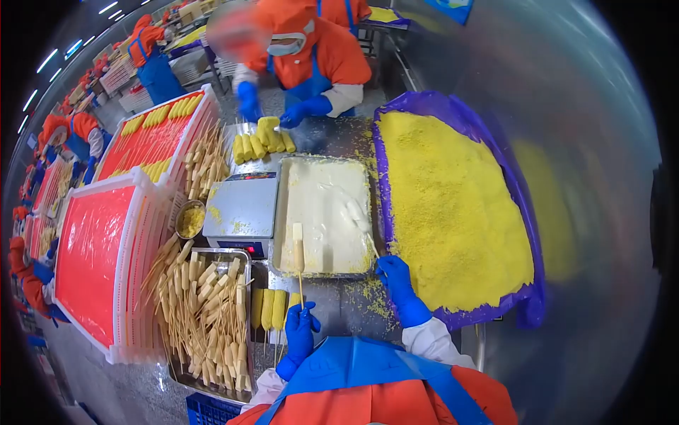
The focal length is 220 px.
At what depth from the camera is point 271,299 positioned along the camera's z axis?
59.1 centimetres

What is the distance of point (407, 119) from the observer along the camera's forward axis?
0.786m

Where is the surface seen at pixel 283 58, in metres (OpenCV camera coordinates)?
(-0.185, -0.563, 0.601)

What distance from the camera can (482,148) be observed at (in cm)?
82.5

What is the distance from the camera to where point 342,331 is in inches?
23.00

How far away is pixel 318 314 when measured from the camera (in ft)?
1.986

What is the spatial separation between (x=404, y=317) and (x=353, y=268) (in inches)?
8.02

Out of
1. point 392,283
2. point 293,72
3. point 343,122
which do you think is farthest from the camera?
point 343,122

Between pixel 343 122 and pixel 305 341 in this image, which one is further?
pixel 343 122

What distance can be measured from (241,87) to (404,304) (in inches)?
35.02

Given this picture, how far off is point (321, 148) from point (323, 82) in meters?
0.269

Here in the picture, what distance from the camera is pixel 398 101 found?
2.594 feet

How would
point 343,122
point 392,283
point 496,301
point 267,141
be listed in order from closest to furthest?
point 392,283, point 496,301, point 267,141, point 343,122

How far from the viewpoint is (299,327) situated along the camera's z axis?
419 mm

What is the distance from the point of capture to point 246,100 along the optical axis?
0.656 metres

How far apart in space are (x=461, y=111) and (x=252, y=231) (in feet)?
3.521

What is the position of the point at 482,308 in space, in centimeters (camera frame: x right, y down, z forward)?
(47.8, 29.5, 54.5)

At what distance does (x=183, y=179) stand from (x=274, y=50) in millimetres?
565

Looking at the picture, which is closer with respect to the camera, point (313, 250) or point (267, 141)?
point (313, 250)

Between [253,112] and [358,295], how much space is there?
0.689 meters

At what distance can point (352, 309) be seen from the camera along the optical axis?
2.007ft

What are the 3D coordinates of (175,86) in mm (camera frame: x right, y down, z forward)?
(-1803, -1482, 1606)
